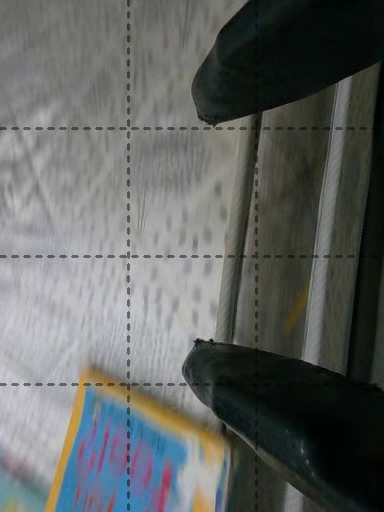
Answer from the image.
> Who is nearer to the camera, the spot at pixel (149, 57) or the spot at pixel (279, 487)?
the spot at pixel (279, 487)
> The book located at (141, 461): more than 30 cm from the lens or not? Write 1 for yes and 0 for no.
0
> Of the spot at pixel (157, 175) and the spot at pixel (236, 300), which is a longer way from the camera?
the spot at pixel (157, 175)
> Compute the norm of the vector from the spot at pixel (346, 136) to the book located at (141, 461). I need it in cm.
26.8 cm
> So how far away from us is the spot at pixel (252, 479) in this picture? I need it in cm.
21.1 cm
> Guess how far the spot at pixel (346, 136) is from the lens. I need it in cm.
23.9 cm
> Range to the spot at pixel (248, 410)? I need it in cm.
6.3 cm
